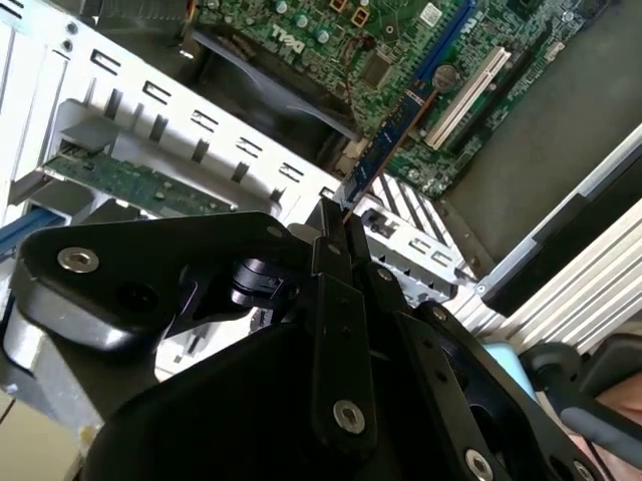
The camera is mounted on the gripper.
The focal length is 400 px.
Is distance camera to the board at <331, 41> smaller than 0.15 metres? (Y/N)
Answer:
N
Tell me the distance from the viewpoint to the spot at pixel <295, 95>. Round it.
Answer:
0.18 metres
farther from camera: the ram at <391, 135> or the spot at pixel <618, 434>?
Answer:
the spot at pixel <618, 434>
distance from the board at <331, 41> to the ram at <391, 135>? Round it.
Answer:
0.20 metres
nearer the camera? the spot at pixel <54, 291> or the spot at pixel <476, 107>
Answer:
the spot at pixel <54, 291>
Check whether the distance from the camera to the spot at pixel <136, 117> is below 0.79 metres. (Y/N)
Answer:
Y
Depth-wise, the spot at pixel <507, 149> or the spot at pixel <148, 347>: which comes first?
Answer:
the spot at pixel <148, 347>
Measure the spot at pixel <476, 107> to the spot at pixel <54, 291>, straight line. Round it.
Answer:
0.33 metres
